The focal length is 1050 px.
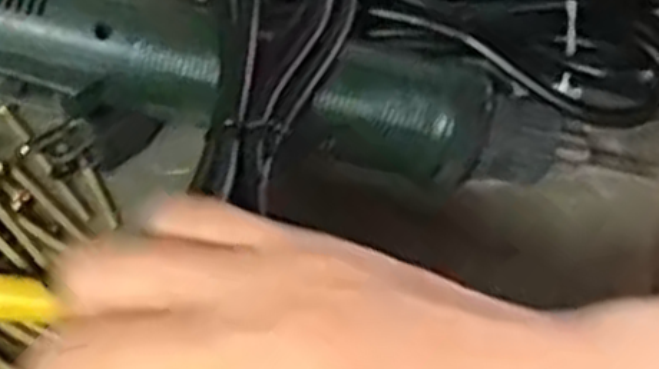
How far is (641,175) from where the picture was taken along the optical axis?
0.368 m

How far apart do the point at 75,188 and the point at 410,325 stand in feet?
0.588

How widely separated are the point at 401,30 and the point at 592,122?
0.245ft

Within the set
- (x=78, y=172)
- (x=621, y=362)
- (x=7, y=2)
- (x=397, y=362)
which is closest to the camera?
(x=397, y=362)

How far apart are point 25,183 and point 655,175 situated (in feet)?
0.704

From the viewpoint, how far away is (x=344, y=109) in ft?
1.098

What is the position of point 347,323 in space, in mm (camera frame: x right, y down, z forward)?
(3, 26, 197)

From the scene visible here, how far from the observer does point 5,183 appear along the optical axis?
1.141ft

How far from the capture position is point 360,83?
337 mm

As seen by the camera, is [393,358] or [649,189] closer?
[393,358]

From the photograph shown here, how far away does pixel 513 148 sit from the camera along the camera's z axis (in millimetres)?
350

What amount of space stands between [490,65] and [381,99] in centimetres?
6.0

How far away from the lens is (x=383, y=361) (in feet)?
0.640

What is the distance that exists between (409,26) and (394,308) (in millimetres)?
188

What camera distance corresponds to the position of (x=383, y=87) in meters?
0.337

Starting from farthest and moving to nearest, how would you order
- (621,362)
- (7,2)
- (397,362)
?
1. (7,2)
2. (621,362)
3. (397,362)

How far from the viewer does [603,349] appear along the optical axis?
0.717 feet

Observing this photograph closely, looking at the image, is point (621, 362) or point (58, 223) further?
point (58, 223)

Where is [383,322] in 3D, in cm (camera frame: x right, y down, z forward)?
(1.0, 2.6, 20.2)

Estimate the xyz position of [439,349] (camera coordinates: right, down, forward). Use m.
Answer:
(0.021, 0.032, 0.204)

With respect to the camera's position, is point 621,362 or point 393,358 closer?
point 393,358

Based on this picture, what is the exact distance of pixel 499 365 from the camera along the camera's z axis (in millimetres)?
207

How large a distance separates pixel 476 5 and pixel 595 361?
19.3 centimetres
